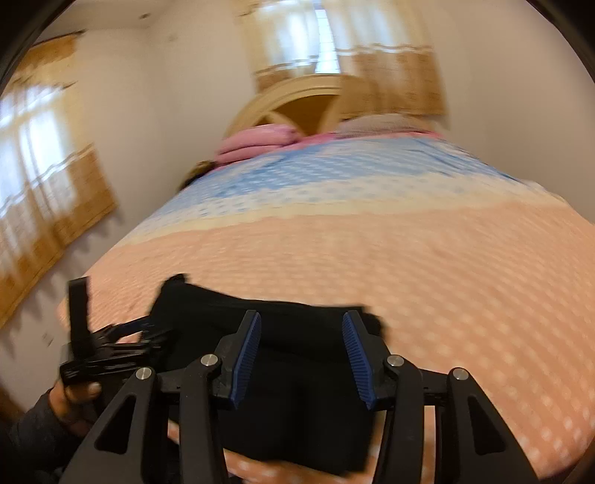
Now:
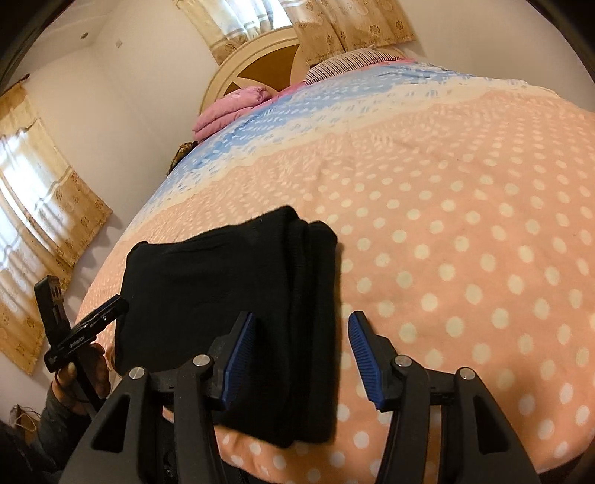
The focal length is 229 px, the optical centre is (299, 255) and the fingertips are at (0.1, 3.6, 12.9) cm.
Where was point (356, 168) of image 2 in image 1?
[397, 265]
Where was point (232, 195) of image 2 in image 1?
[271, 249]
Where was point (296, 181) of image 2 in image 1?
[341, 260]
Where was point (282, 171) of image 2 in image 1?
[324, 242]
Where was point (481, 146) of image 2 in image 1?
[495, 267]
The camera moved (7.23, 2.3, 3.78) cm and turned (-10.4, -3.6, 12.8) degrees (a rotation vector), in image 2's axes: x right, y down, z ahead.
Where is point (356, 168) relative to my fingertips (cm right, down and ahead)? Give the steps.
Match in image 1: (397, 265)
Lens distortion: too large to triangulate
Estimated depth ≈ 20.6 cm
Right of the camera ≈ 5.6 cm
Down from the camera ≈ -8.4 cm
From the fingertips = (right, down, depth) - fingertips = (5.6, -8.4, 20.6) - (0.1, 3.6, 12.9) = (5.5, -12.0, 7.7) cm
If I closed now, would that point be between the fingertips? no
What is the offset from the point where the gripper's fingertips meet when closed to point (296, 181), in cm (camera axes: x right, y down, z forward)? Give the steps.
Match in image 1: (341, 260)
Lens distortion: small
Corrected for the turn = (341, 260) rotated by (10.4, 3.6, -12.8) degrees = (352, 207)
Parallax in x = 352 - 296 = 56 px
Pixels from centre = 352 - 299 = 53 px
Depth = (focal length · move right - pixels from centre · move ahead) / parallax = (229 · 7.23 - 53 · 3.78) / 56 = (1655.67 - 200.34) / 56 = 1455.33 / 56 = 26.0 cm
Right of the camera ≈ -0.4 cm
Down from the camera ≈ -8.8 cm
From the fingertips = (right, down, depth) - fingertips = (-0.4, -8.8, 26.0) - (0.1, 3.6, 12.9) = (-0.5, -12.4, 13.1) cm
If I closed now, would that point be between the fingertips? no
